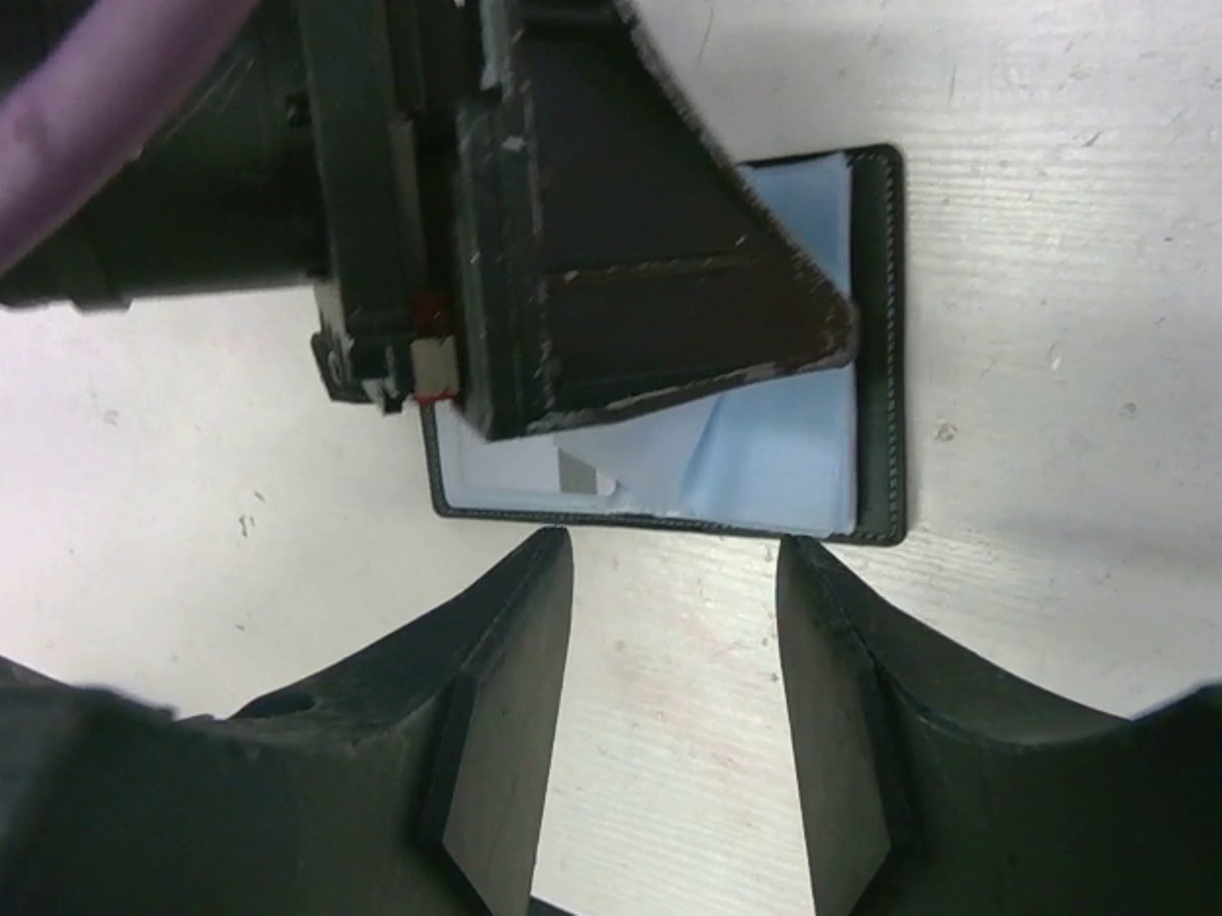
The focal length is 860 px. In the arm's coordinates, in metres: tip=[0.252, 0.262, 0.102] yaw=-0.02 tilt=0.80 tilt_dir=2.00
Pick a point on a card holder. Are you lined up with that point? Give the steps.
Card holder: pixel (552, 485)
Where the gripper would land if lowered vertically: (808, 460)
Offset right in the picture ≈ -0.082 m
Offset up in the picture ≈ -0.016 m
Picture right, in the arm's axes = (cos(yaw), sin(yaw)) = (cos(-0.02), sin(-0.02)) = (1.000, -0.020)
Picture up, in the arm's axes = (-sin(yaw), cos(yaw)) = (0.020, 1.000)
Move = offset right × picture right + offset up × picture up = -0.082 × (1.000, -0.020) + (-0.016) × (0.020, 1.000) = (-0.082, -0.014) m
Goal = tip + move = (0.252, 0.262) + (-0.082, -0.014) = (0.170, 0.248) m
Length of the move = √((-0.082)² + (-0.014)²) = 0.083 m
Lined up (within 0.02 m)? 0.083 ≥ 0.02, so no
